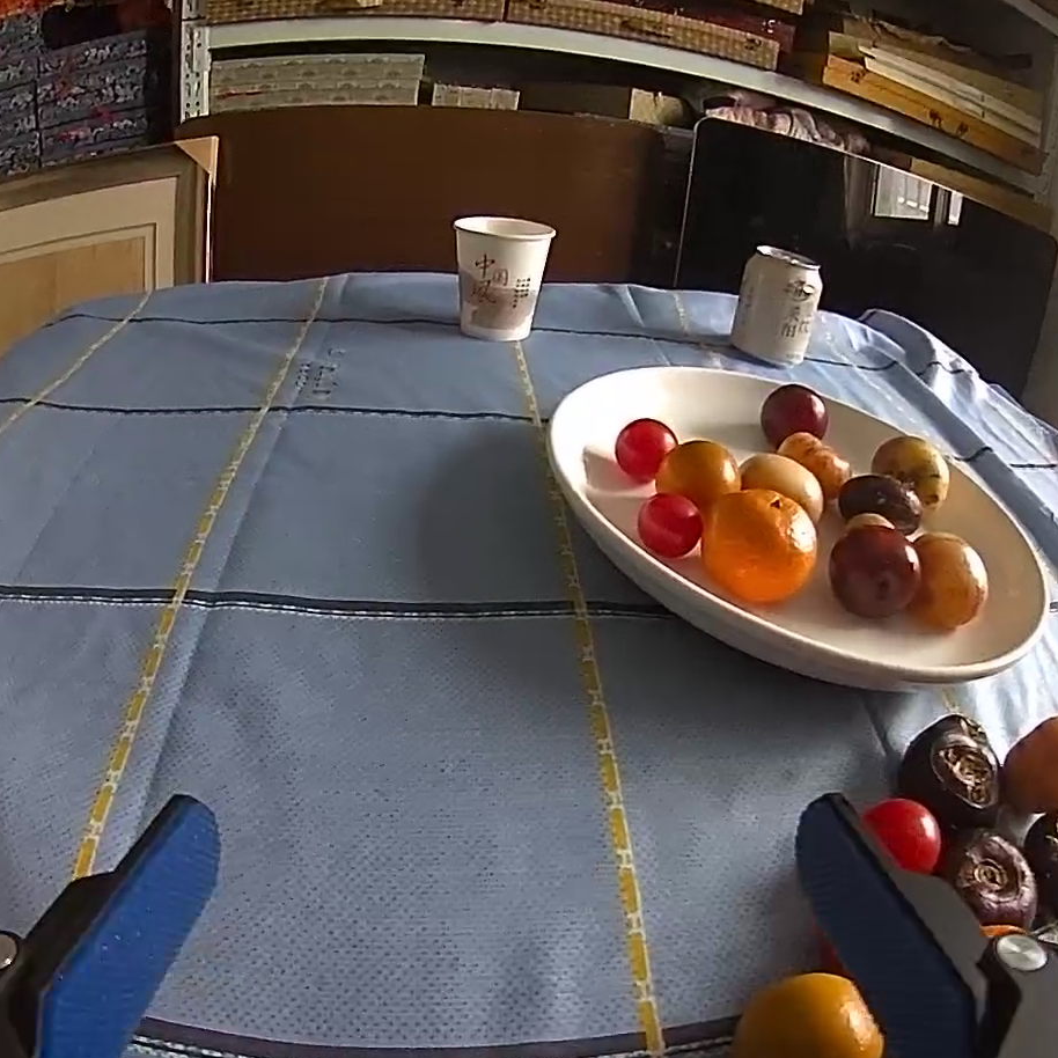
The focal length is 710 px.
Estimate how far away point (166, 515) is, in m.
0.297
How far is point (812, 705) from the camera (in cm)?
24.6
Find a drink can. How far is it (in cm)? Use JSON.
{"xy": [783, 288], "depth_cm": 48.4}
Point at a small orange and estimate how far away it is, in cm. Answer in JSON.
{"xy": [757, 535], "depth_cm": 25.4}
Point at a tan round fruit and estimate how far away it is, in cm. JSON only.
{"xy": [763, 471], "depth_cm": 30.6}
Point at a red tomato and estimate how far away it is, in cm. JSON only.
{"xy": [905, 827], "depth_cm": 17.9}
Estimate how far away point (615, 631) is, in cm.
26.8
